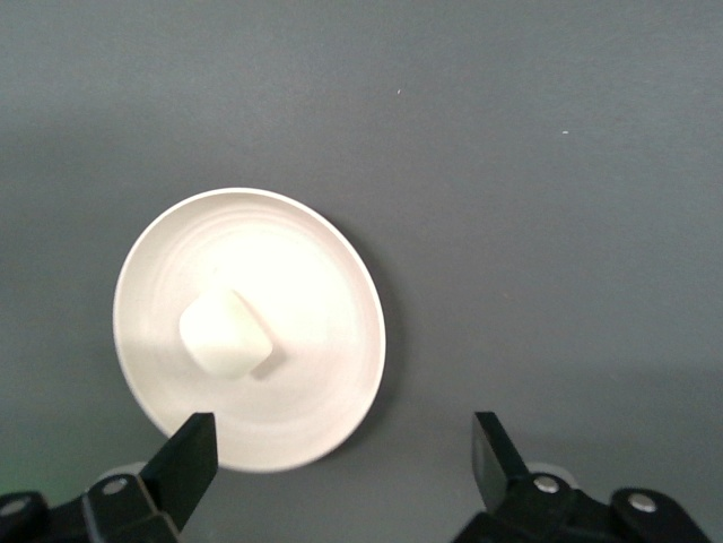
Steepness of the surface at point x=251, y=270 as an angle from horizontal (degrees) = 2 deg
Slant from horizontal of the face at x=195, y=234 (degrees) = 21 deg
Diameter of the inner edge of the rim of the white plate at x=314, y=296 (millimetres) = 187 millimeters
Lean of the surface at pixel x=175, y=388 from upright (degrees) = 67 deg
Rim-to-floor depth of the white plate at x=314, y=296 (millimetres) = 19 millimeters
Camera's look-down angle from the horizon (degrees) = 78 deg
